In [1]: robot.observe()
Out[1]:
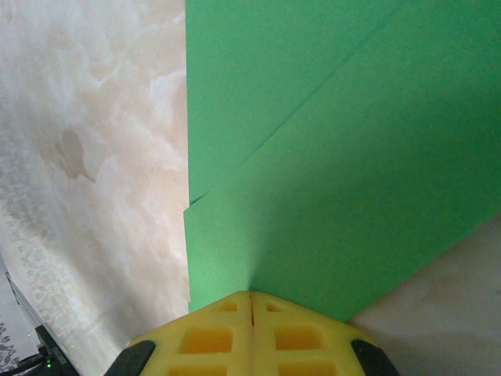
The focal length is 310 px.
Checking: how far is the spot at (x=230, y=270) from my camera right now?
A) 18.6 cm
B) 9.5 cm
B)
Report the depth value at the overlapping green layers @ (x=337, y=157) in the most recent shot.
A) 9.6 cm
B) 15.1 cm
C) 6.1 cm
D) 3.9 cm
C)
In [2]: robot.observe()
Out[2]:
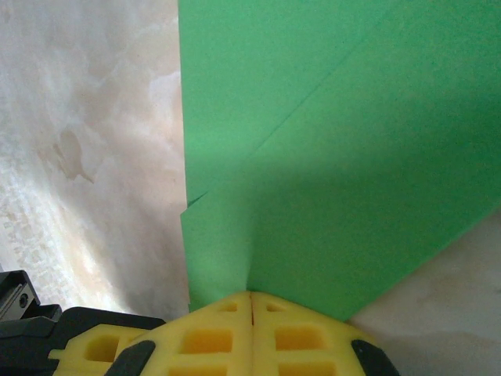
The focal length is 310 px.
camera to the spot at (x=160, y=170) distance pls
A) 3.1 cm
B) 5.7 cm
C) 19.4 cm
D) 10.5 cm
D)
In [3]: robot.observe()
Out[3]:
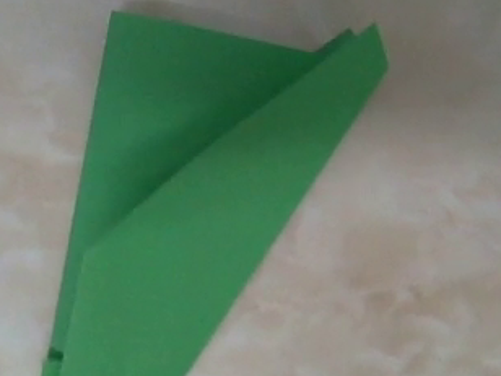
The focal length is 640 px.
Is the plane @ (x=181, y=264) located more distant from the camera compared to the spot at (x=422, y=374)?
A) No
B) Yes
A)
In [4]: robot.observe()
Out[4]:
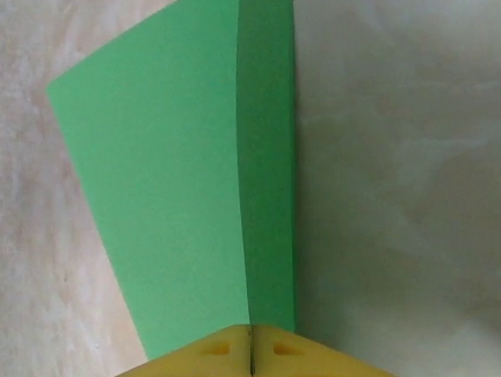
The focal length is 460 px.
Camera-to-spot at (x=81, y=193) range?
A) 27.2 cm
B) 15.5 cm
A)
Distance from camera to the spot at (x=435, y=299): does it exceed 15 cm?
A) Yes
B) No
B)
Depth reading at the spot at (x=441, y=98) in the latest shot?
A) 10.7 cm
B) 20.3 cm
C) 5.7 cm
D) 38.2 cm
A)
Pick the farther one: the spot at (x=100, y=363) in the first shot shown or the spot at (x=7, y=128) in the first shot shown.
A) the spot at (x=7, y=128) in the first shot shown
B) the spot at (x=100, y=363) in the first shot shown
B)
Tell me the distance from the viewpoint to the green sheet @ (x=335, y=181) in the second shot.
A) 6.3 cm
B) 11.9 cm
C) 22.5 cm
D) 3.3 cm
A)
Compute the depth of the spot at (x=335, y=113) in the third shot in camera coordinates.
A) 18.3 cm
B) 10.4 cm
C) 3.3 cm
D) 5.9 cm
A)
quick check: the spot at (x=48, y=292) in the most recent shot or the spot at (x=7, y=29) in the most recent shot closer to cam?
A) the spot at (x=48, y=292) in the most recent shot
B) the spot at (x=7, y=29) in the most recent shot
A)
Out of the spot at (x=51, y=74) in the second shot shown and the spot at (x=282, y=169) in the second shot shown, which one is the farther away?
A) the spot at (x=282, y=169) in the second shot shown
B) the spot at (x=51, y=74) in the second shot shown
B)
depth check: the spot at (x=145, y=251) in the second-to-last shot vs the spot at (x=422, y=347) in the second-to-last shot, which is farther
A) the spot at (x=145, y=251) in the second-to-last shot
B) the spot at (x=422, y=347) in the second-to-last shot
B)
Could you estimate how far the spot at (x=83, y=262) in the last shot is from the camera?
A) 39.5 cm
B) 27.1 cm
B)
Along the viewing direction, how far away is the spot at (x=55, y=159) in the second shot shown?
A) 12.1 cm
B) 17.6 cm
B)
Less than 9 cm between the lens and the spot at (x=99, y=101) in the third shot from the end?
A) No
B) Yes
A)
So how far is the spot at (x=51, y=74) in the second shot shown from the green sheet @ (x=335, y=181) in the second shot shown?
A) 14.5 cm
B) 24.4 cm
A)
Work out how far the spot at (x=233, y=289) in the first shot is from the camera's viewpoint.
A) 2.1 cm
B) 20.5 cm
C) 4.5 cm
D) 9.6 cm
D)
